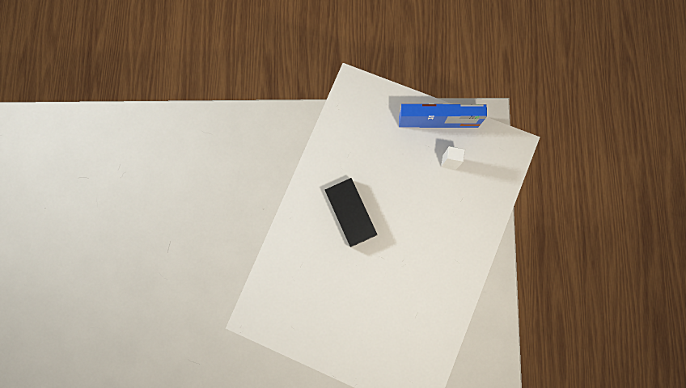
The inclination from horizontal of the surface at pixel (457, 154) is 0°.
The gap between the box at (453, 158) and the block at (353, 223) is 0.12 metres.
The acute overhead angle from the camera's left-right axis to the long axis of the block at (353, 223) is 66°.
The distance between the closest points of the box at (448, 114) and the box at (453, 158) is 0.04 metres.
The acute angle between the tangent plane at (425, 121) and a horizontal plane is 90°.
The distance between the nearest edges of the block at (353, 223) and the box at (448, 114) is 0.10 metres.
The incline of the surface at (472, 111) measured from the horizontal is 0°.
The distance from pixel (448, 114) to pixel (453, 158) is 0.06 metres.
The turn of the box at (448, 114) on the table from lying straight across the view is 1°.
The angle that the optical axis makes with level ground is 81°.
